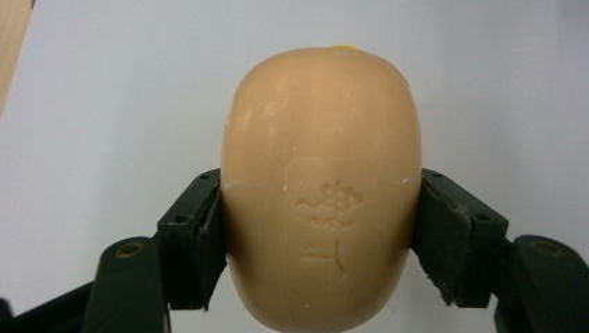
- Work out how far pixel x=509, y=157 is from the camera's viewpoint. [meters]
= 0.181
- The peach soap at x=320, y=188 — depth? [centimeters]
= 7.3
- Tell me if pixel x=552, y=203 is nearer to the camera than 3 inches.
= no
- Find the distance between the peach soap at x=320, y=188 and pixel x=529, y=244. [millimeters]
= 46
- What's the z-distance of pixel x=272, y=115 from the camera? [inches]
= 2.9
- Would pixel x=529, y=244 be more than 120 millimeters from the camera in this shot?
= no
